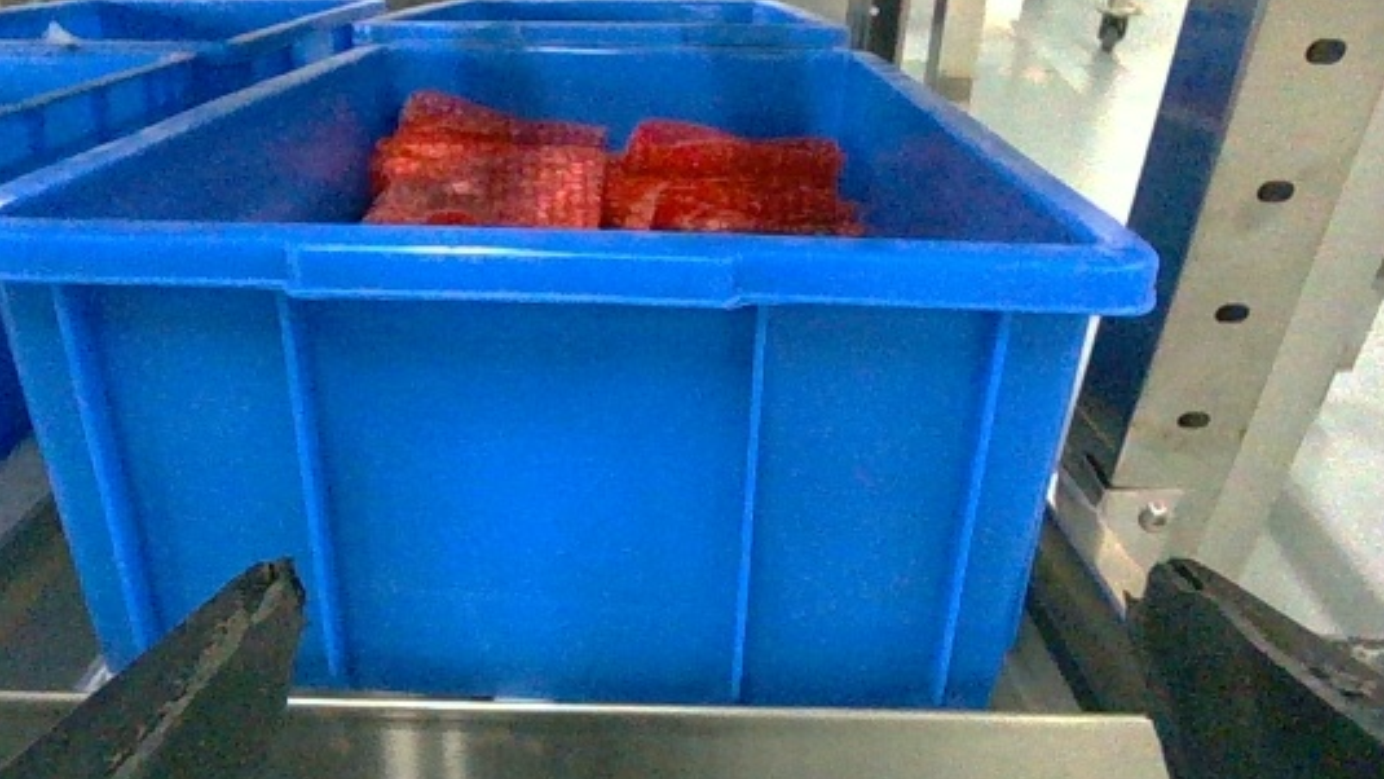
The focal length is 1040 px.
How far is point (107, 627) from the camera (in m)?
0.350
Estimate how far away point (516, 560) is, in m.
0.325
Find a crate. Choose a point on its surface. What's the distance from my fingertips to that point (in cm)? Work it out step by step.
Where the fingertips would meet: pixel (705, 591), depth ≈ 10.1 cm
Crate: pixel (544, 441), depth ≈ 30.4 cm
Forward = object depth - fingertip depth = 30.4 - 10.1 = 20.3 cm
Right of the fingertips ≈ -2.9 cm
Down from the fingertips ≈ 0.2 cm
Straight-line distance = √(forward² + right² + down²) = √(20.3² + (-2.9)² + 0.2²) = 20.5 cm
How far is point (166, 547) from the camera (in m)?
0.333
